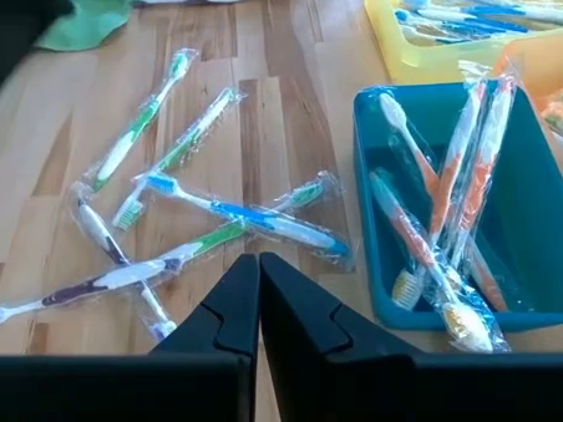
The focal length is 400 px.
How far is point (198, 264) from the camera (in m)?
0.336
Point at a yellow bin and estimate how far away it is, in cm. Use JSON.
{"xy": [420, 65], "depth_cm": 35.5}
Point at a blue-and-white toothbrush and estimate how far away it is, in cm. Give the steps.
Position in the image: (264, 220)
Endpoints: (147, 175), (349, 251)
Size in pixels = √((349 - 147)² + (251 - 175)²) = 216 px
True size ≈ 18.6 cm
Depth = focal length × true size / size in pixels = 400 × 18.6 / 216 = 34.4 cm
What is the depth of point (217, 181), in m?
0.379
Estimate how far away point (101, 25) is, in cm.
52.6
